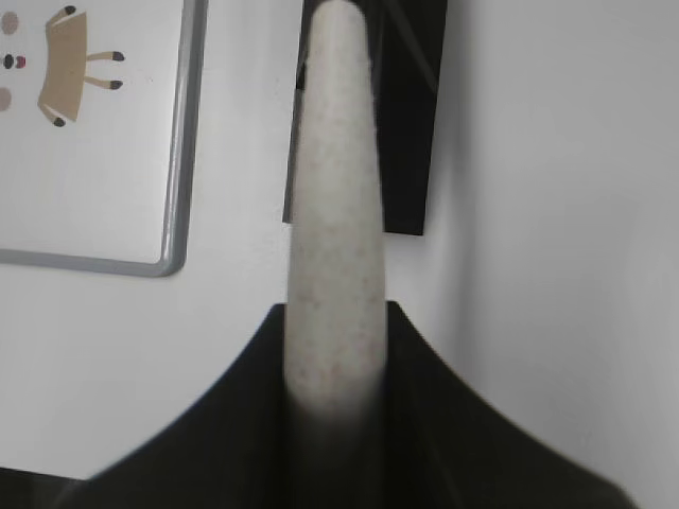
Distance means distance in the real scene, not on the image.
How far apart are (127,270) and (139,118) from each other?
85 millimetres

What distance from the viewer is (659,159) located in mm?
274

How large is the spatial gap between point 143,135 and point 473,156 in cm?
18.1

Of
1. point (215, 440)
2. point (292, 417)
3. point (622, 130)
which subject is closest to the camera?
point (215, 440)

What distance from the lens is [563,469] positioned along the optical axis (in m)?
0.061

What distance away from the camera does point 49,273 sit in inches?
11.82

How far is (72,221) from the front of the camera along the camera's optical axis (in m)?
0.295

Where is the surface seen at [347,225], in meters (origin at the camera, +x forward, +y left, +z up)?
(0.089, -0.001, 0.002)

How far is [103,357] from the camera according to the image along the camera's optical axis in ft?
0.983

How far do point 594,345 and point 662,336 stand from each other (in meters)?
0.035

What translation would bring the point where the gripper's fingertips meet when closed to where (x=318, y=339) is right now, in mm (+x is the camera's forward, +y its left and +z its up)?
(-34, 3, 8)

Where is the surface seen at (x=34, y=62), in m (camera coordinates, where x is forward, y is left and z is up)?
(0.293, 0.172, 0.097)

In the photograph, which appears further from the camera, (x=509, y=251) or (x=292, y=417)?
(x=509, y=251)

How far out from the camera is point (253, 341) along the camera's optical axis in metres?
0.098

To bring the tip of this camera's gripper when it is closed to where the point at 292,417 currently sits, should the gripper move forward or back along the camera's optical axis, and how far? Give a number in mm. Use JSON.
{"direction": "back", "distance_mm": 33}

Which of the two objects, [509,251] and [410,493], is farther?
[509,251]

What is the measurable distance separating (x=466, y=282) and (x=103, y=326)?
0.206 m

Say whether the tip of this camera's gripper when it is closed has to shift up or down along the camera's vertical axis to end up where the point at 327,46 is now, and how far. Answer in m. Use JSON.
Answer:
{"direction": "up", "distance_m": 0.061}

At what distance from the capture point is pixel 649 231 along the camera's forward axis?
0.275 m

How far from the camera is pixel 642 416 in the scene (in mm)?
278

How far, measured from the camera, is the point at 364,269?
89 millimetres

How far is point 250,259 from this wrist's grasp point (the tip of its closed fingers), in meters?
0.179

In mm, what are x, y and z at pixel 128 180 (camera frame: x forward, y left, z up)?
(291, 118, 30)

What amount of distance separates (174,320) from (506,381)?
0.187m

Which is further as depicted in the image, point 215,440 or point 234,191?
point 234,191

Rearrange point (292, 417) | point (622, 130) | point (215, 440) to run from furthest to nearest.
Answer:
point (622, 130), point (292, 417), point (215, 440)

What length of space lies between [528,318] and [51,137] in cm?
28.2
